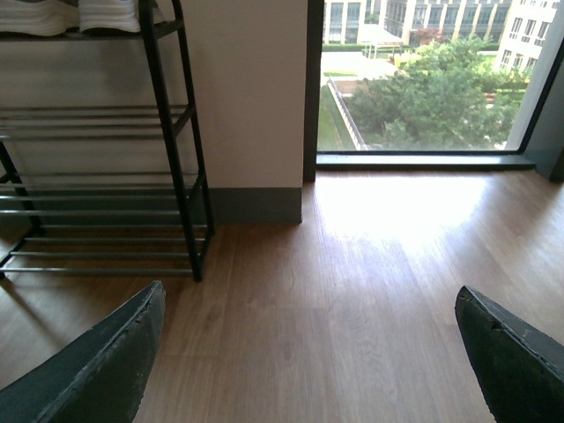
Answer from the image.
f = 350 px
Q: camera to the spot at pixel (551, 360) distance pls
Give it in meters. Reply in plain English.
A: The distance between the lens and the spot at pixel (551, 360) is 0.069 m.
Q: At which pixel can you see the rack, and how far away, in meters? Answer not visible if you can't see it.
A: (167, 132), 0.603 m
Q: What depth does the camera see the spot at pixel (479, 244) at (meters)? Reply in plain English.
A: The depth of the spot at pixel (479, 244) is 0.955 m.
